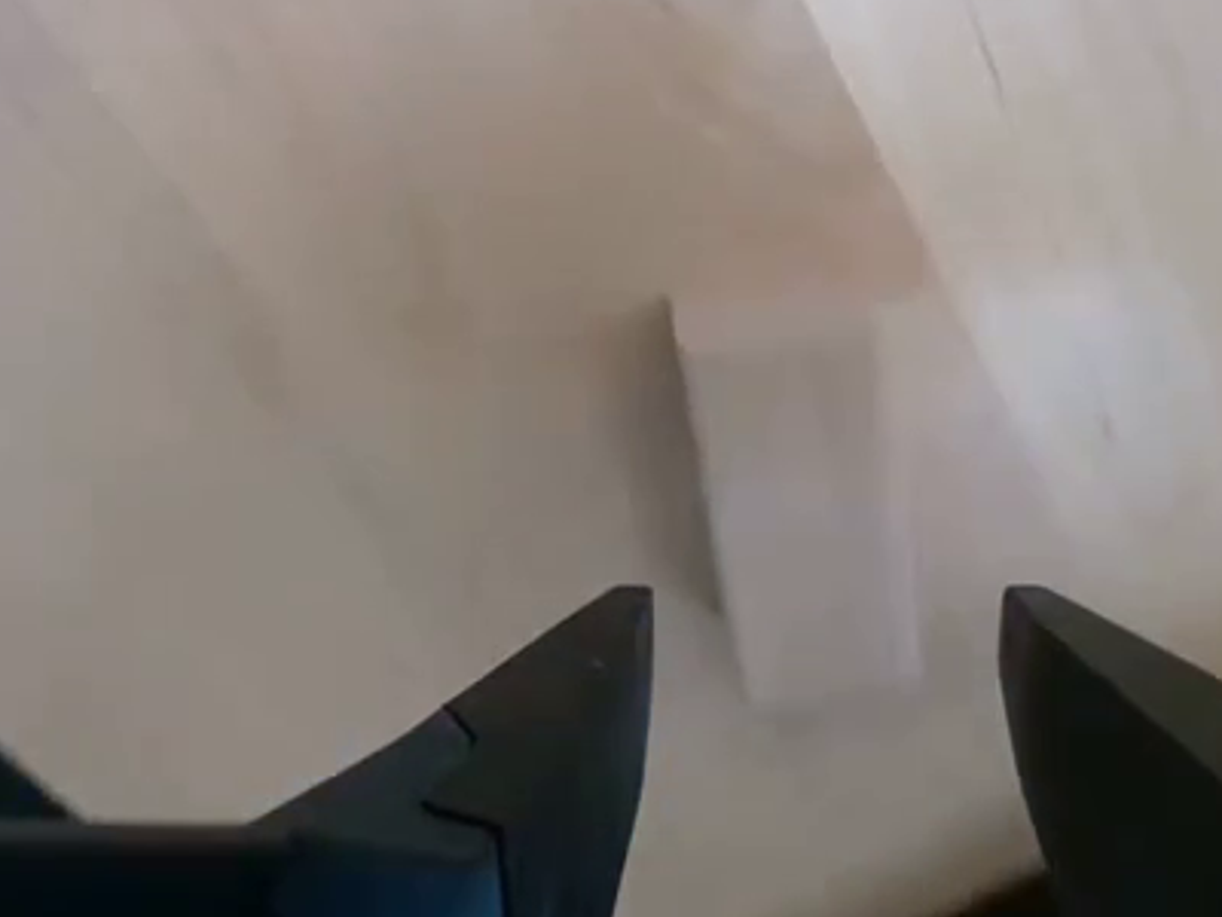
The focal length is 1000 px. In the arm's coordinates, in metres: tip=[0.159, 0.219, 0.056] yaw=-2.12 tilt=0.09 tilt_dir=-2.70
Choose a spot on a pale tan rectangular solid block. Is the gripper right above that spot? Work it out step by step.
Pale tan rectangular solid block: pixel (783, 353)
Where the gripper would land: (764, 408)
Error right in the picture ~ 0.004 m
Error up in the picture ~ 0.009 m
Picture right, in the arm's axes = (cos(yaw), sin(yaw)) = (cos(-2.12), sin(-2.12)) = (-0.522, -0.853)
Picture up, in the arm's axes = (-sin(yaw), cos(yaw)) = (0.853, -0.522)
Move = error right * picture right + error up * picture up = 0.004 * (-0.522, -0.853) + 0.009 * (0.853, -0.522) = (0.006, -0.008) m
Target = tip + move = (0.159, 0.219) + (0.006, -0.008) = (0.165, 0.211) m
Distance to move = sqrt(0.006**2 + (-0.008)**2) = 0.010 m
Lined up (within 0.02 m)? 0.010 < 0.02, so yes
